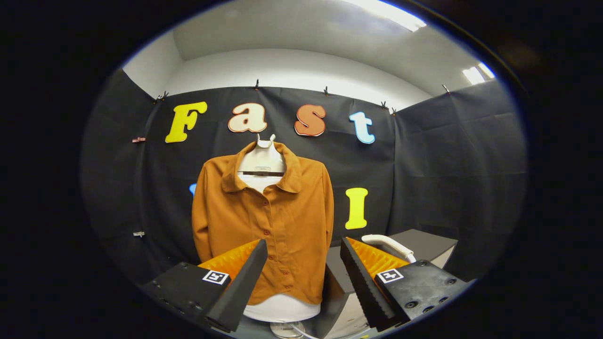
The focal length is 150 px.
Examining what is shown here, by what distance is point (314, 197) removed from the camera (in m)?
0.44

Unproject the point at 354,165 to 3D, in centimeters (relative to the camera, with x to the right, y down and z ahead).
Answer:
(33.0, -8.3, 99.8)

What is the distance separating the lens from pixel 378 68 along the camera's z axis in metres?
1.64

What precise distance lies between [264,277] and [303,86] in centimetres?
141.0

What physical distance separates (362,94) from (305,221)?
143.5cm

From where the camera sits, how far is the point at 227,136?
0.78 meters

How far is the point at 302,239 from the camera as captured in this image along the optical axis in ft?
1.33

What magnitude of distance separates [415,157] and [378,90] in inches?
46.80

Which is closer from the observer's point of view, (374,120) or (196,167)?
(196,167)

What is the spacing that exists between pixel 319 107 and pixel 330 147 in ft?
1.12

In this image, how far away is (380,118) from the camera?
1.11m

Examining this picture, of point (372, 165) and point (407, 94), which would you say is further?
point (407, 94)

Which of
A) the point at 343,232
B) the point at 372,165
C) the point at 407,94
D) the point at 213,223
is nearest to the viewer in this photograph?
the point at 213,223

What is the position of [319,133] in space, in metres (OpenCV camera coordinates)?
(0.087, -0.310, 0.936)

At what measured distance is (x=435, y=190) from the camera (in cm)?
78.6

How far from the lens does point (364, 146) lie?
3.352 feet

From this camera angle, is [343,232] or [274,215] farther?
[343,232]

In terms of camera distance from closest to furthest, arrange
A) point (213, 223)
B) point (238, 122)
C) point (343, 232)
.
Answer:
point (213, 223)
point (238, 122)
point (343, 232)

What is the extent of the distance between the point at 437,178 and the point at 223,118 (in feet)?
4.82

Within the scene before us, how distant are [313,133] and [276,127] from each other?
0.23 m

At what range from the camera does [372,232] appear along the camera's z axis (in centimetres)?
100.4

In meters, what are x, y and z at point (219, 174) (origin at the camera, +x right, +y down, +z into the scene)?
(-0.247, -0.003, 0.396)

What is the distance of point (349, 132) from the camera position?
99.6 centimetres
